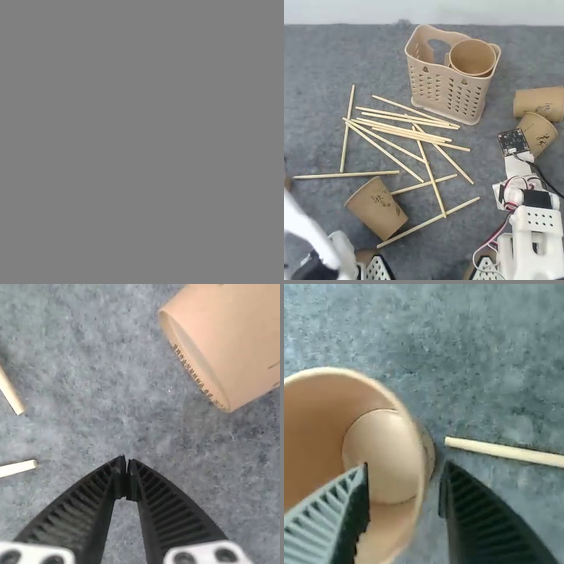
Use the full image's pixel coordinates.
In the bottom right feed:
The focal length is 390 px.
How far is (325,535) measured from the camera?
9.4 centimetres

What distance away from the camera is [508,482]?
204 millimetres

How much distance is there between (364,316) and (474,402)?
79 millimetres

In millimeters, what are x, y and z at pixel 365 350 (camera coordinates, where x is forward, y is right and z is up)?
(216, -33, 42)

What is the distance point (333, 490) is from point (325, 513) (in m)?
0.01

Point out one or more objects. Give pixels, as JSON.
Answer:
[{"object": "upright cup", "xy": [299, 448]}]

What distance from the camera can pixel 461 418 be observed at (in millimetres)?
207

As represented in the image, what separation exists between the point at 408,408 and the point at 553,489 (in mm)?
85

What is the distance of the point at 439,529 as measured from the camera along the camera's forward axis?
0.690ft

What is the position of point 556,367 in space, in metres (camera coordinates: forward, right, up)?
(0.198, 0.067, 0.029)

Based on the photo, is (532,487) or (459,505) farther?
(532,487)

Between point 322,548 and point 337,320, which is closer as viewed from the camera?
point 322,548

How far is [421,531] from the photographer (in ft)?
0.70

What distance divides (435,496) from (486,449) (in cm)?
3.7

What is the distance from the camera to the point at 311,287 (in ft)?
0.72

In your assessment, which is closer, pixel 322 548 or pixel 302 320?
pixel 322 548

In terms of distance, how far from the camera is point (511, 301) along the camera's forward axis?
0.660 feet

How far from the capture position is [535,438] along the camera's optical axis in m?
0.20
